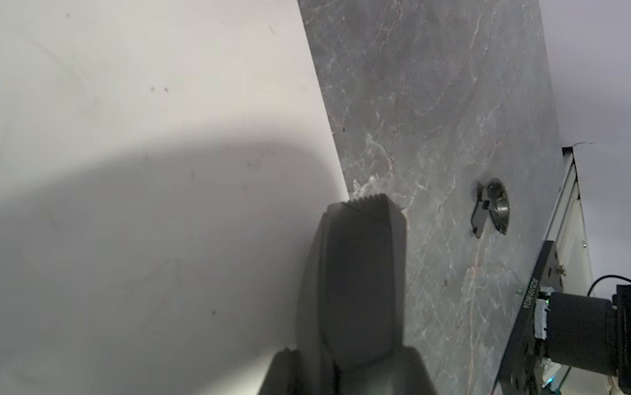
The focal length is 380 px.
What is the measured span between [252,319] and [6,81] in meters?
0.087

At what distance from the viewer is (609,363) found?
0.316 metres

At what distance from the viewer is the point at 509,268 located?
0.339 m

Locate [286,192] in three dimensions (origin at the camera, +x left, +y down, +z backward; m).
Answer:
(0.010, -0.002, -0.139)

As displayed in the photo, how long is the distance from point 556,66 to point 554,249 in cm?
25.0

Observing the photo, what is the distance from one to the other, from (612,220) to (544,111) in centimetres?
28.6

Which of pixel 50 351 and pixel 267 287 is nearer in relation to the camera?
pixel 50 351

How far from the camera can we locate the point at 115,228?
97 millimetres

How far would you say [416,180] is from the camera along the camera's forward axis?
0.740 ft

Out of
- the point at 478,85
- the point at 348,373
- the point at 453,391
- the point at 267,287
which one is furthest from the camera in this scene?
the point at 478,85

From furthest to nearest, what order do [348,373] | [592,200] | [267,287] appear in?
[592,200] > [267,287] > [348,373]

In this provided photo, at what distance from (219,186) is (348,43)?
10.3 cm

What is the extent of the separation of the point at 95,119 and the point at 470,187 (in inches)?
10.01

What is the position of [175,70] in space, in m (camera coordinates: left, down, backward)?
(0.039, -0.034, -0.107)

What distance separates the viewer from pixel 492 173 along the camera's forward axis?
1.043 feet

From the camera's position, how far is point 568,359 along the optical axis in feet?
1.119

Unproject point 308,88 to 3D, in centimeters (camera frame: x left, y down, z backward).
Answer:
(0.2, -4.0, -14.7)

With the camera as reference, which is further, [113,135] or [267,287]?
[267,287]

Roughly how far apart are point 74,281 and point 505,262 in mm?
330

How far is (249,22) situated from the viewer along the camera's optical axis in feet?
0.416

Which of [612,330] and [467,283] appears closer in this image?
[467,283]

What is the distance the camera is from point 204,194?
11.4cm

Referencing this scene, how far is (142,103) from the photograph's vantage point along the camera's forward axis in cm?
10.1
